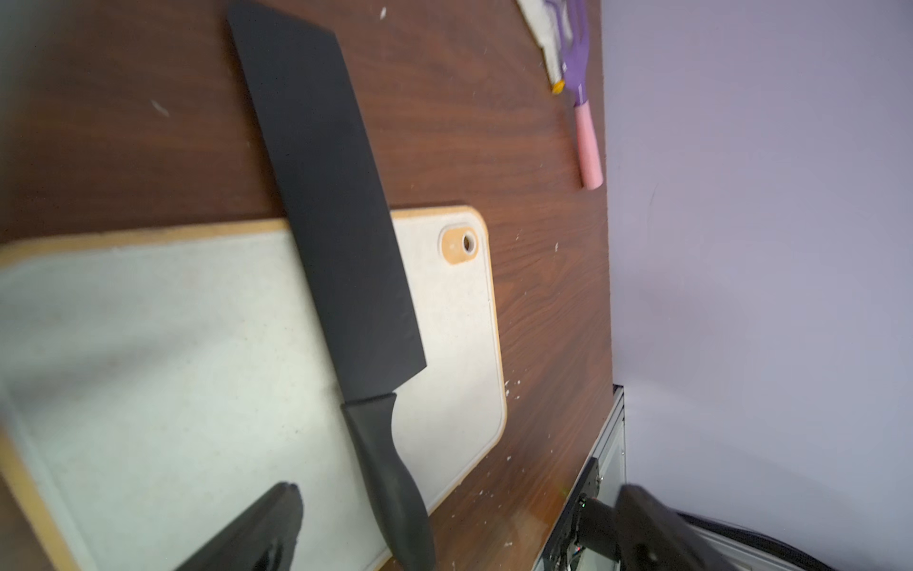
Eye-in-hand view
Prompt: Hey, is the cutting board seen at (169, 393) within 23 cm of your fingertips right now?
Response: yes

